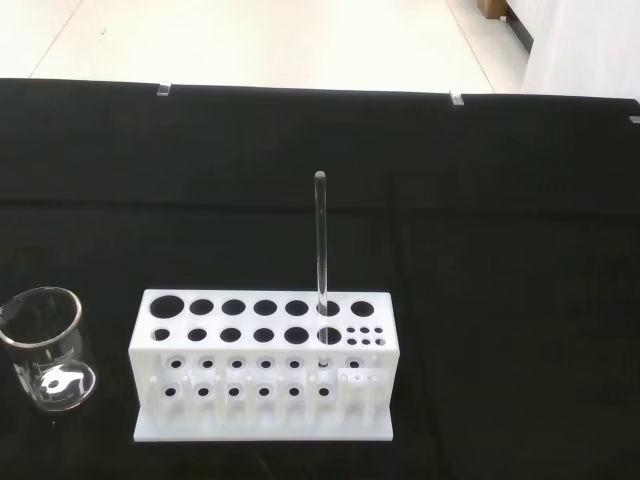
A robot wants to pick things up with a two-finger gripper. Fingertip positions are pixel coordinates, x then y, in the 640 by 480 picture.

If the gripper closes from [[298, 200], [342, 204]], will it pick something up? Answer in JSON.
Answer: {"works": true}

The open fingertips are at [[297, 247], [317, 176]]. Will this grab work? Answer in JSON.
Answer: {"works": true}

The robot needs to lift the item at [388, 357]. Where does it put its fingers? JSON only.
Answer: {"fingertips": [[283, 211], [360, 212]]}

